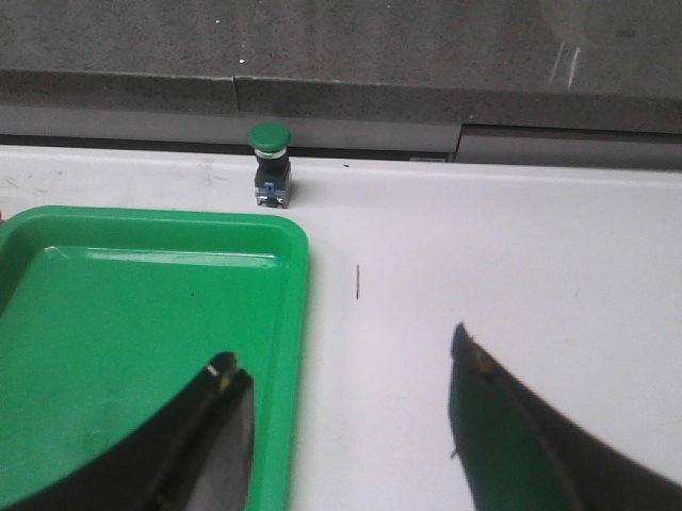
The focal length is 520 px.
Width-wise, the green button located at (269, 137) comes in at 0.037 m.
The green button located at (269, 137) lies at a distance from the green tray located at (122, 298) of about 0.184 m.
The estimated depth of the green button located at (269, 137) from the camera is 0.467 m.
